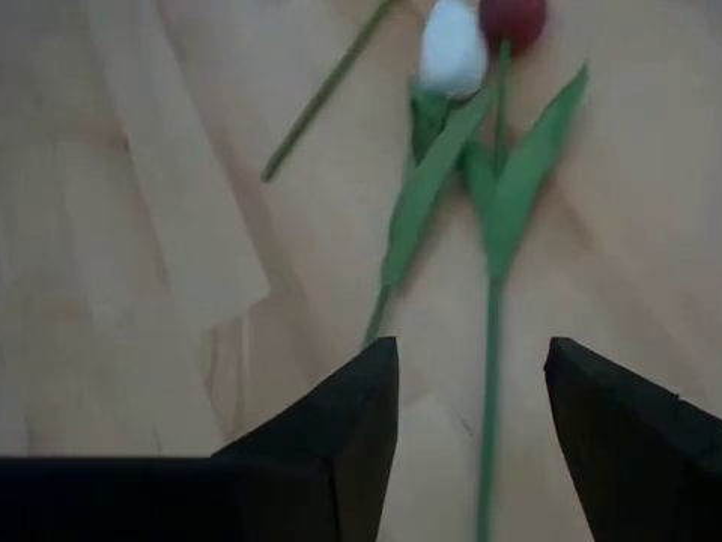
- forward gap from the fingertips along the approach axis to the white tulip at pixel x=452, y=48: 15.5 cm
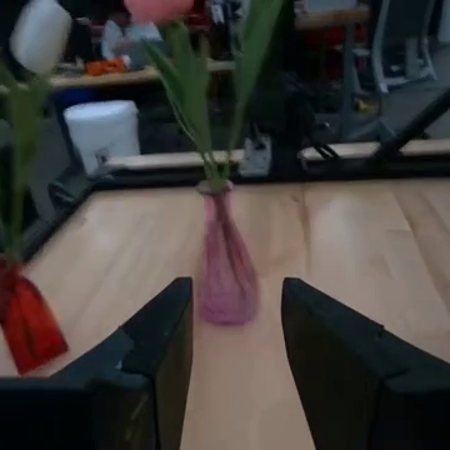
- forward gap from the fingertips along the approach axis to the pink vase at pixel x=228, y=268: 26.8 cm
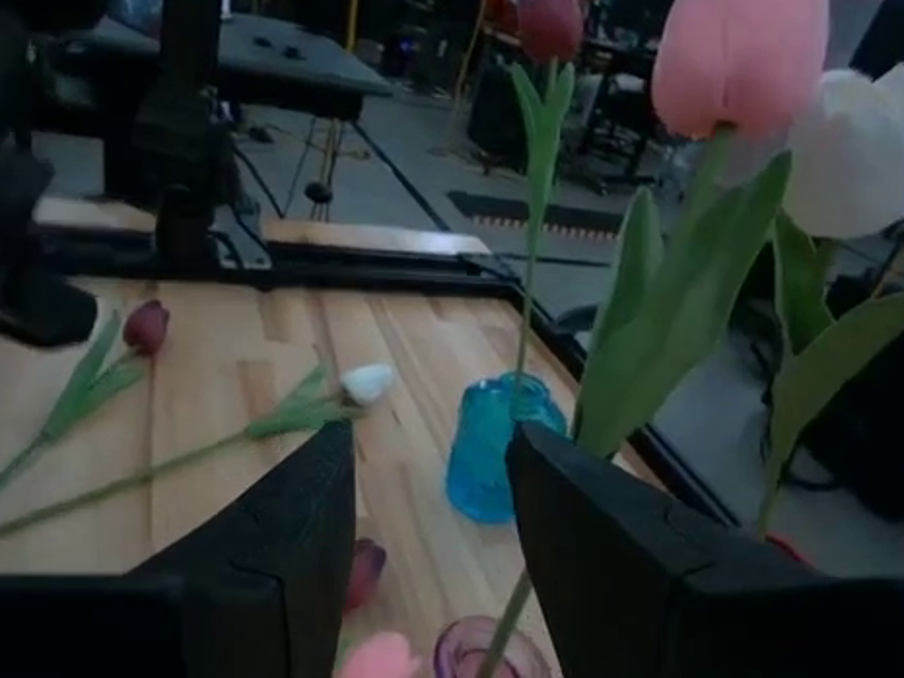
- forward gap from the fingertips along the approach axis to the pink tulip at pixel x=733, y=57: 5.1 cm
